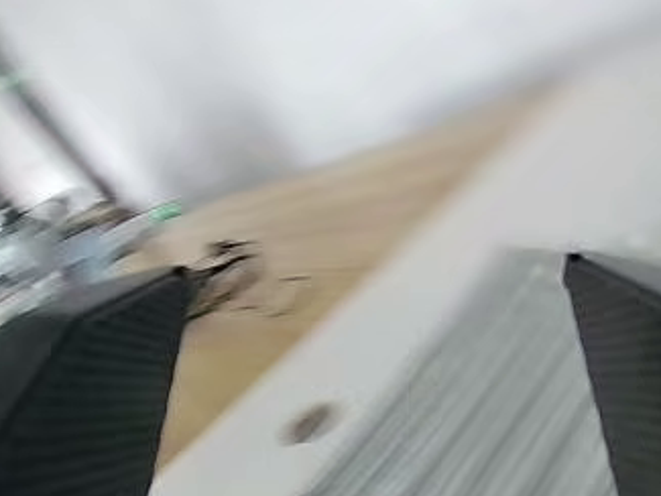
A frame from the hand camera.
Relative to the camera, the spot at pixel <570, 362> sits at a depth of 0.406 meters.
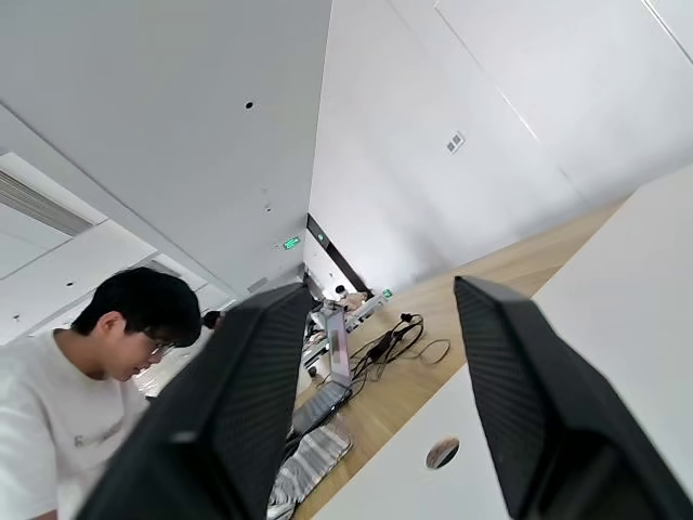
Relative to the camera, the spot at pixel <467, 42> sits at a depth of 1.009 meters.
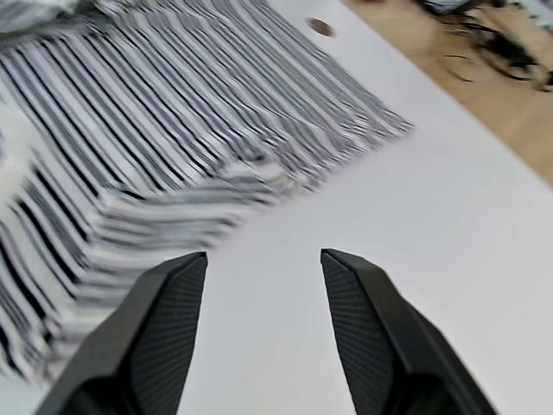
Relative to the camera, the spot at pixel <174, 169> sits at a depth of 0.203 meters.
